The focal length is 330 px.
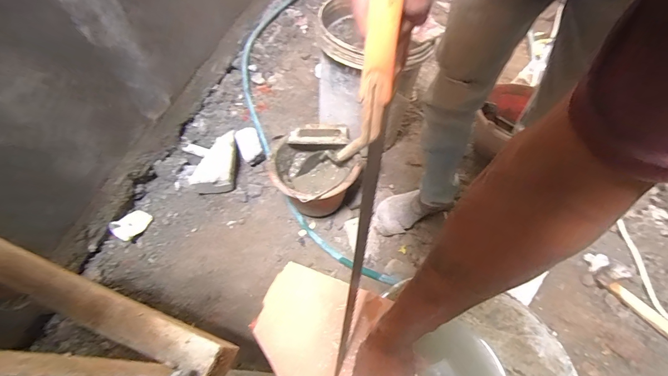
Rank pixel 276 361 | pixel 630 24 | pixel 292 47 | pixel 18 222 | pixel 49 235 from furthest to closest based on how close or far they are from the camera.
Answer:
pixel 292 47
pixel 49 235
pixel 18 222
pixel 276 361
pixel 630 24

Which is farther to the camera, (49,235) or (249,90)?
(249,90)

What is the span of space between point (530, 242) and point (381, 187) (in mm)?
815

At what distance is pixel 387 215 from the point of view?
0.917 m

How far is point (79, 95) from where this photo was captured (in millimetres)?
768

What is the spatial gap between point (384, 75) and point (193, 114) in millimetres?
1077

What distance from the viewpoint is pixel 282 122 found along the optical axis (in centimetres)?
119.4

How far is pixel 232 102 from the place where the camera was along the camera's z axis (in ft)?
4.136

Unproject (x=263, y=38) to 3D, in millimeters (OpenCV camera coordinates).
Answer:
(-314, -665, 1461)

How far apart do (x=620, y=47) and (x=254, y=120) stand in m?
1.146

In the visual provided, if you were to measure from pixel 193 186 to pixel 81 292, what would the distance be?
2.085ft

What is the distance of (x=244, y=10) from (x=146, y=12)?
55.1cm

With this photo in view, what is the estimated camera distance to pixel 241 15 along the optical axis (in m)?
1.377

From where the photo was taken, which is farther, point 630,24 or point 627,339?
point 627,339

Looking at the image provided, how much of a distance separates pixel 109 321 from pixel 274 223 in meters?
0.612

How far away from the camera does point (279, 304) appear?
495 millimetres

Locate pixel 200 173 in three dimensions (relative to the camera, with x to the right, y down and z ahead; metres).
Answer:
(-0.399, -0.044, 0.983)

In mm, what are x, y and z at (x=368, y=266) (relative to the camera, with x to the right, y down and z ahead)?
(95, 217, 917)

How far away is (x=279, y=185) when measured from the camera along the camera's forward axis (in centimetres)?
84.7

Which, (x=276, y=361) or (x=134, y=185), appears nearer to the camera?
(x=276, y=361)

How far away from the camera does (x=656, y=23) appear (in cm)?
12.9

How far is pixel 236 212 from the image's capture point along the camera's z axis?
1.023m

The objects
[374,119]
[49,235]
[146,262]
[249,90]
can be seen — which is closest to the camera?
[374,119]
